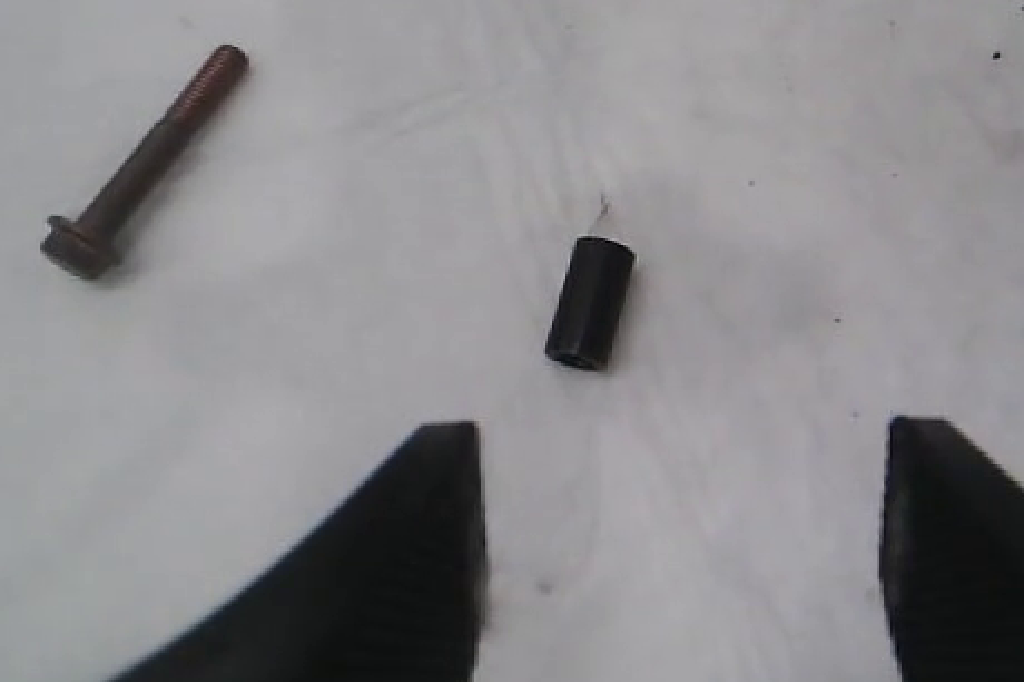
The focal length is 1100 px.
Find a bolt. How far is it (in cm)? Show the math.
Position in the image: (76, 244)
Endpoints: (61, 264), (230, 92)
Span in the image = sqrt((230 - 61)**2 + (264 - 92)**2) = 241 px
Real span ~ 6.3 cm
Depth = focal length * real span / span in the image = 1100 * 6.3 / 241 = 28.8 cm
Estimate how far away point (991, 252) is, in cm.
33.5
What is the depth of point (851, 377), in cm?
31.4
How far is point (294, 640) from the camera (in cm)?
7.6
